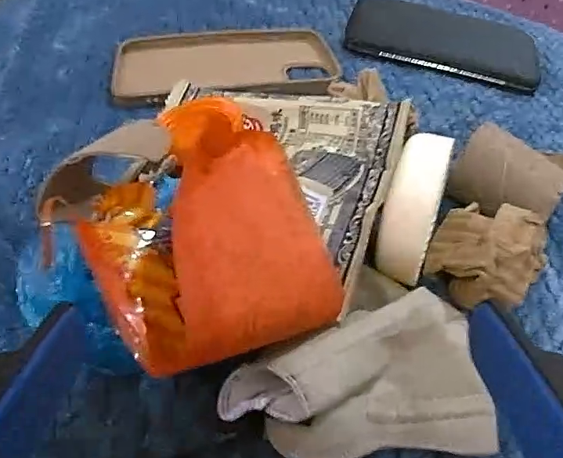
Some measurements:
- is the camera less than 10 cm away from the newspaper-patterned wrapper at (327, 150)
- No
